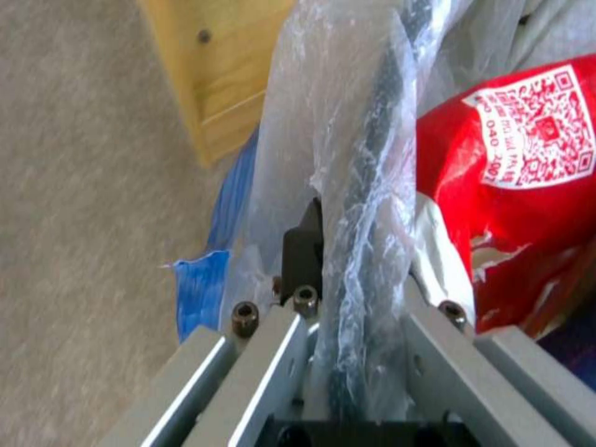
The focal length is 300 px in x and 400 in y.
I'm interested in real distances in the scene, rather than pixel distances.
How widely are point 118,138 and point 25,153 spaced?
0.106 m

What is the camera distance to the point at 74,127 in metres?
0.378

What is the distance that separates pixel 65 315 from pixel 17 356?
0.179 ft

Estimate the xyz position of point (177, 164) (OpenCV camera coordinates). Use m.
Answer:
(-0.157, -0.057, 0.390)

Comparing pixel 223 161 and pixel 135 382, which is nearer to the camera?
pixel 135 382

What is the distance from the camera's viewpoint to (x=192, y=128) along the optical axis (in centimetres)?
31.6

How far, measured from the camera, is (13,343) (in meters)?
0.330

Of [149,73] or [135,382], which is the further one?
[149,73]

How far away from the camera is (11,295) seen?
0.336 meters

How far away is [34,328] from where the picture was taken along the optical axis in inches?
13.18

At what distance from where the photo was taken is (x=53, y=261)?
1.144 ft

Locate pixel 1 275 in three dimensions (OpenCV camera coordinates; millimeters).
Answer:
(-337, 46, 338)

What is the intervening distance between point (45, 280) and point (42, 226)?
0.049 metres

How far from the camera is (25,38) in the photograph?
385 millimetres

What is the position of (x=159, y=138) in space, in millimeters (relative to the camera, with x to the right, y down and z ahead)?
(-180, -83, 392)

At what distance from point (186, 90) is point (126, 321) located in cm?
22.0

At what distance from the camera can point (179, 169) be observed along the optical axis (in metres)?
0.390

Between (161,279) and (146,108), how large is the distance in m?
0.170

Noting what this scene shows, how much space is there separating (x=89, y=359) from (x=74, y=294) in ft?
0.192

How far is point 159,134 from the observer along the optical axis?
39.3 cm
